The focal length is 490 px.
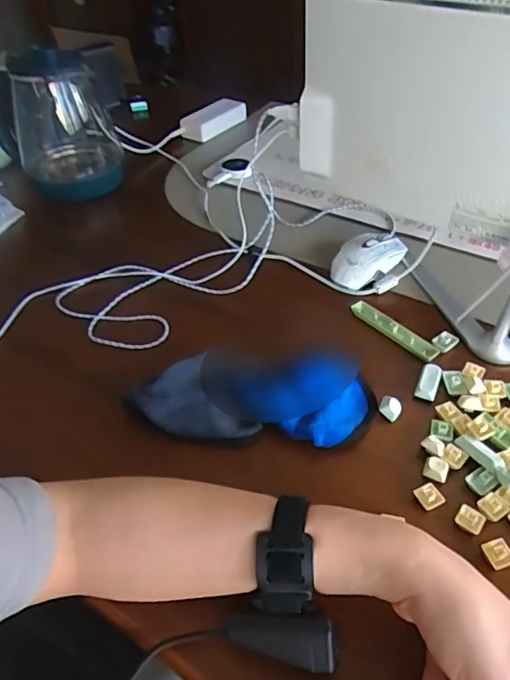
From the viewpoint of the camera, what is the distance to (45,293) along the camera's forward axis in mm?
617

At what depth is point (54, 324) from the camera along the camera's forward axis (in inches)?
22.58

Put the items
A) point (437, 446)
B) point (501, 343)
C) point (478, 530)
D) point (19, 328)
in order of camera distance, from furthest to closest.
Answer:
point (19, 328), point (501, 343), point (437, 446), point (478, 530)

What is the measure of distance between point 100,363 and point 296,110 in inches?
14.20

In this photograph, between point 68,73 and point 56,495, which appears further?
point 68,73

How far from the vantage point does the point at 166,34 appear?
2.334 metres

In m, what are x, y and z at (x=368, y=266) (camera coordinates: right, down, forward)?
(0.137, -0.089, 0.595)

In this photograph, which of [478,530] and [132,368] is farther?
[132,368]

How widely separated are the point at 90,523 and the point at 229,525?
90mm

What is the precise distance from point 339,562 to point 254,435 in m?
0.164

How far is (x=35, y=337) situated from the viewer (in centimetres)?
56.1

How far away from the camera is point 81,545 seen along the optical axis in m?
0.315

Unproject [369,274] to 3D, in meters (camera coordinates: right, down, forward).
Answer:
(0.139, -0.080, 0.600)

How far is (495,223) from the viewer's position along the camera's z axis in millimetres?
494

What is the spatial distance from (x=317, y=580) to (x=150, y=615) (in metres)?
0.122

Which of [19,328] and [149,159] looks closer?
[19,328]

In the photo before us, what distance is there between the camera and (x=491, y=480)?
41.0 centimetres

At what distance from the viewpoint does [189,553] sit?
0.313 metres

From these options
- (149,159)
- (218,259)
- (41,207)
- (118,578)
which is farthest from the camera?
(149,159)

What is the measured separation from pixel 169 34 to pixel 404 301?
2322mm

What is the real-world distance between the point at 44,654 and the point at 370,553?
1029 mm

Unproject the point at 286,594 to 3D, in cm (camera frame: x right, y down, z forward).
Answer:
(2.0, 16.3, 31.8)

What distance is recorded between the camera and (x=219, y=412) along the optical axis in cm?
46.4
